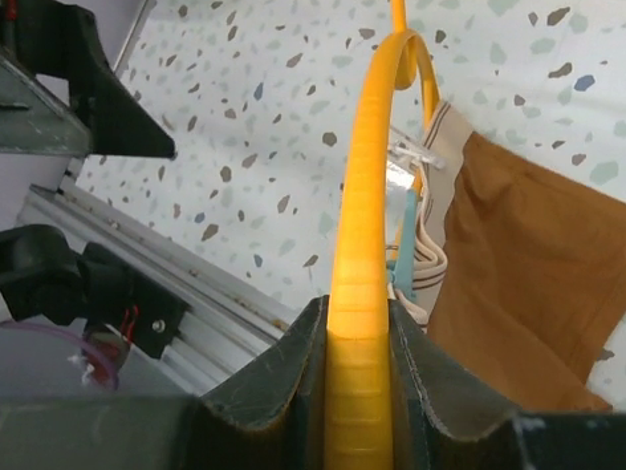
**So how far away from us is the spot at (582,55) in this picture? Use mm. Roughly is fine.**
400 millimeters

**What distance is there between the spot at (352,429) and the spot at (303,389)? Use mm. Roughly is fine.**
25 millimeters

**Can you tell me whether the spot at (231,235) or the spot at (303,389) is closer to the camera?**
The spot at (303,389)

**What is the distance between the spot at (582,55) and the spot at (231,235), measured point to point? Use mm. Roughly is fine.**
376 millimeters

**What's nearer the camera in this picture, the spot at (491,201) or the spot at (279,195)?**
The spot at (491,201)

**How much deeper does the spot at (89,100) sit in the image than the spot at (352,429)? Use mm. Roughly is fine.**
269 millimeters

